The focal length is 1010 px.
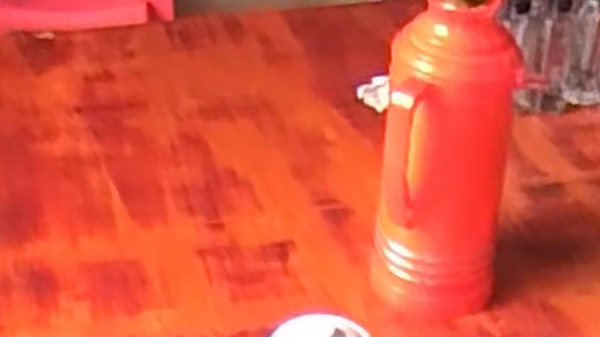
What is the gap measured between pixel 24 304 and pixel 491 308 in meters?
0.523

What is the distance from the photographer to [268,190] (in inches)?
52.38

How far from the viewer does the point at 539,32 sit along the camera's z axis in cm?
147.1

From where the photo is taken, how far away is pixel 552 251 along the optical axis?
4.045 ft

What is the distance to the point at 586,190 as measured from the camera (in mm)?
1340

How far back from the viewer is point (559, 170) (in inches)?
54.15

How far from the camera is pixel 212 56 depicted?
1.659 meters

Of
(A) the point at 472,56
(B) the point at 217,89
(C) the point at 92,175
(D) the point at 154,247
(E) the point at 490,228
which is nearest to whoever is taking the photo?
(A) the point at 472,56

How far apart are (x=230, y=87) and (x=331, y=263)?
427 millimetres

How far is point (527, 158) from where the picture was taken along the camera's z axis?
1.385m

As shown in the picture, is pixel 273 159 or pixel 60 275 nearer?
pixel 60 275

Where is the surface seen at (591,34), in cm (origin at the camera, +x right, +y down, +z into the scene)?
(43.0, -19.9, 152.5)

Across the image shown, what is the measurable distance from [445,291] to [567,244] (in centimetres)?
20.8

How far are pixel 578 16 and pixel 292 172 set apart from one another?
1.524 feet

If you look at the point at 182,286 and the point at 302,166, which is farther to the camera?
the point at 302,166

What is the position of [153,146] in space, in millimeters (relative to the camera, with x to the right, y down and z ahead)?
(-202, -30, 1386)

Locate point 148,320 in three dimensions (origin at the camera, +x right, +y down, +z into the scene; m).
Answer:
(-0.166, 0.166, 1.107)

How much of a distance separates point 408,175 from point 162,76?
0.693 metres

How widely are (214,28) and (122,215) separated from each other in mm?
539

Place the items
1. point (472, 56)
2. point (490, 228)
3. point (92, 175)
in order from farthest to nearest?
point (92, 175) > point (490, 228) > point (472, 56)

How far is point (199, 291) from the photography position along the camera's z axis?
44.70 inches

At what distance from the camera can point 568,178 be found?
1.362 meters

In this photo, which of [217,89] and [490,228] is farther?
[217,89]
